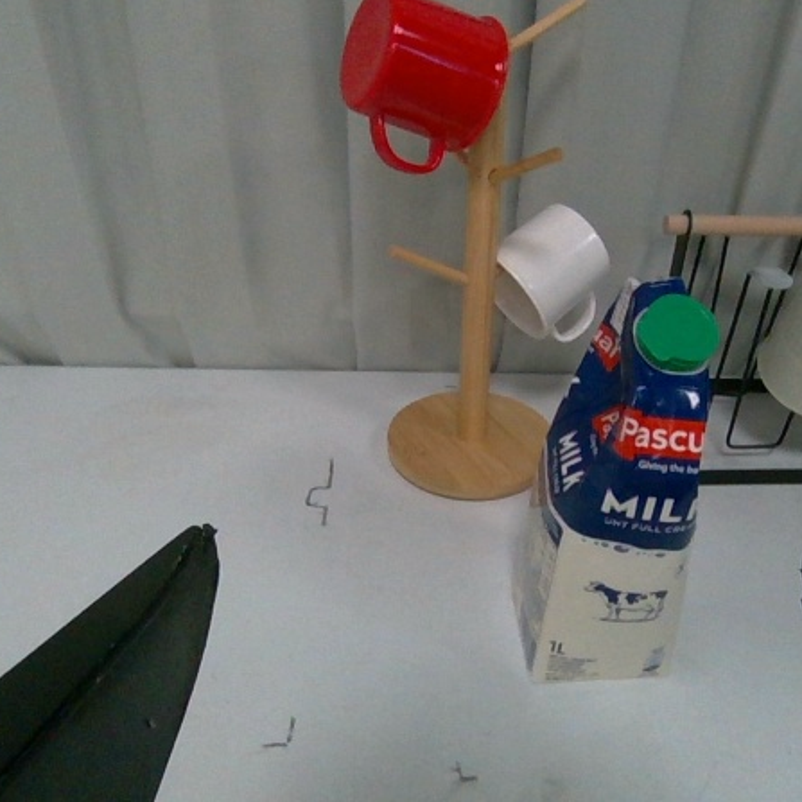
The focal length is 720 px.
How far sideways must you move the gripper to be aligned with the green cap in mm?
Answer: Right 87 mm
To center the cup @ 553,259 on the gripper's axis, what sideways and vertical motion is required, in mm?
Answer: Right 71 mm and down 96 mm
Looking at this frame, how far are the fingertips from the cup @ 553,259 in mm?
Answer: 389 mm
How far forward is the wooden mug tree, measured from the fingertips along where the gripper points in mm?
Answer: 362 mm
